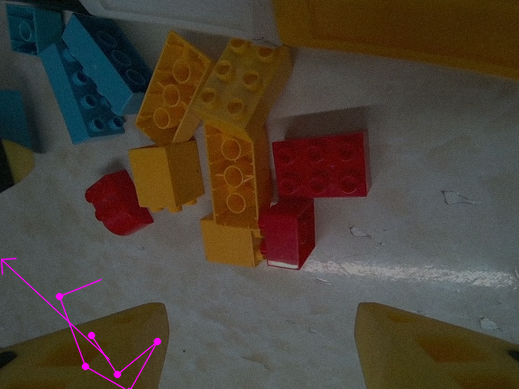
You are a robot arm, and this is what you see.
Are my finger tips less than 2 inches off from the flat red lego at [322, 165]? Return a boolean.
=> false
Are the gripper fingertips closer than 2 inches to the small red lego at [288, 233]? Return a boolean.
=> false
